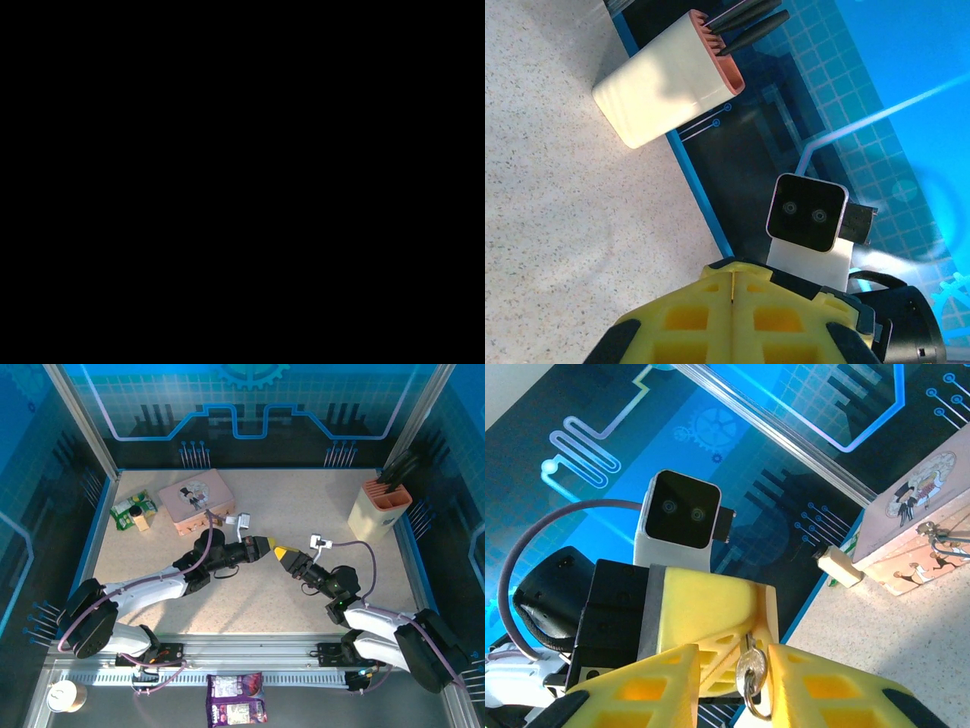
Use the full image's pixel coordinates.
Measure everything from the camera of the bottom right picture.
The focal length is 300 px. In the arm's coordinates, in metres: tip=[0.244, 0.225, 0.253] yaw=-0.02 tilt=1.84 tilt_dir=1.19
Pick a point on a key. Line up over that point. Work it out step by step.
Key: pixel (751, 669)
Spot straight below the gripper: (733, 659)
Gap right in the picture ≈ 0.001 m
Gap up in the picture ≈ -0.001 m
Picture right, in the arm's axes = (cos(yaw), sin(yaw)) = (cos(-0.02), sin(-0.02)) = (1.000, -0.020)
Picture up, in the arm's axes = (-sin(yaw), cos(yaw)) = (0.020, 1.000)
Move = gap right × picture right + gap up × picture up = 0.001 × (1.000, -0.020) + (-0.001) × (0.020, 1.000) = (0.001, -0.001) m
New position = tip + move = (0.244, 0.225) + (0.001, -0.001) = (0.245, 0.224) m
Distance to move = √(0.001² + (-0.001)²) = 0.001 m
Already lined up (within 0.02 m)? 0.001 < 0.02, so yes
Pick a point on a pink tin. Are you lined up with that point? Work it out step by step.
Pink tin: pixel (905, 512)
Spot straight below the gripper: (733, 659)
Gap right in the picture ≈ 0.213 m
Gap up in the picture ≈ 0.328 m
Picture right, in the arm's axes = (cos(yaw), sin(yaw)) = (cos(-0.02), sin(-0.02)) = (1.000, -0.020)
Picture up, in the arm's axes = (-sin(yaw), cos(yaw)) = (0.020, 1.000)
Move = gap right × picture right + gap up × picture up = 0.213 × (1.000, -0.020) + 0.328 × (0.020, 1.000) = (0.220, 0.324) m
New position = tip + move = (0.244, 0.225) + (0.220, 0.324) = (0.464, 0.549) m
Distance to move = √(0.220² + 0.324²) = 0.392 m
Lined up (within 0.02 m)? 0.392 ≥ 0.02, so no
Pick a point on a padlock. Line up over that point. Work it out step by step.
Padlock: pixel (938, 536)
Spot straight below the gripper: (733, 659)
Gap right in the picture ≈ 0.192 m
Gap up in the picture ≈ 0.277 m
Picture right, in the arm's axes = (cos(yaw), sin(yaw)) = (cos(-0.02), sin(-0.02)) = (1.000, -0.020)
Picture up, in the arm's axes = (-sin(yaw), cos(yaw)) = (0.020, 1.000)
Move = gap right × picture right + gap up × picture up = 0.192 × (1.000, -0.020) + 0.277 × (0.020, 1.000) = (0.198, 0.273) m
New position = tip + move = (0.244, 0.225) + (0.198, 0.273) = (0.442, 0.498) m
Distance to move = √(0.198² + 0.273²) = 0.337 m
Already lined up (within 0.02 m)? 0.337 ≥ 0.02, so no
